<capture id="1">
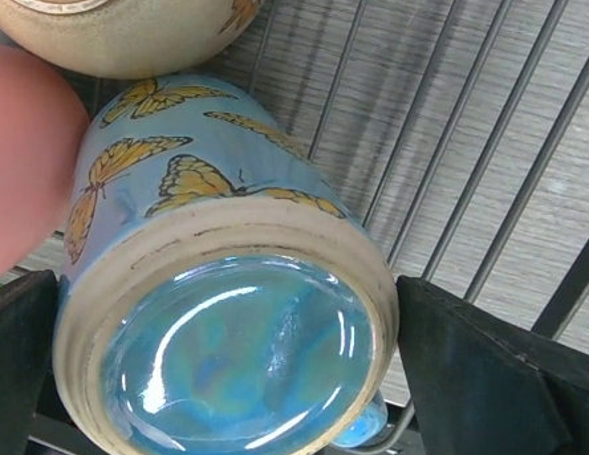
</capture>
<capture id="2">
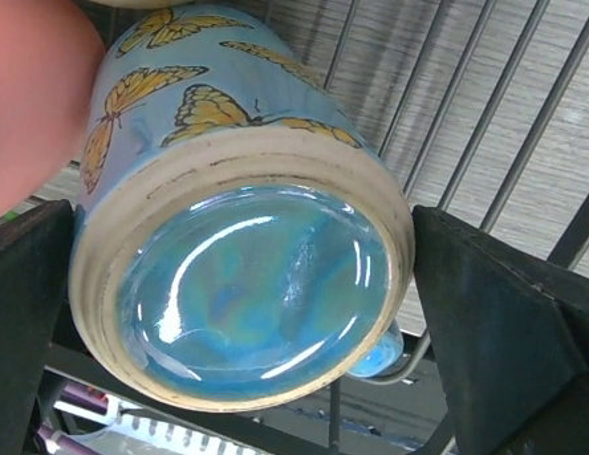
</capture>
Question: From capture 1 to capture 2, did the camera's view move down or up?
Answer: down

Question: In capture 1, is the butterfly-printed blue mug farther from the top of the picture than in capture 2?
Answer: yes

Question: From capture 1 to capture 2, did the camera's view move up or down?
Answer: down

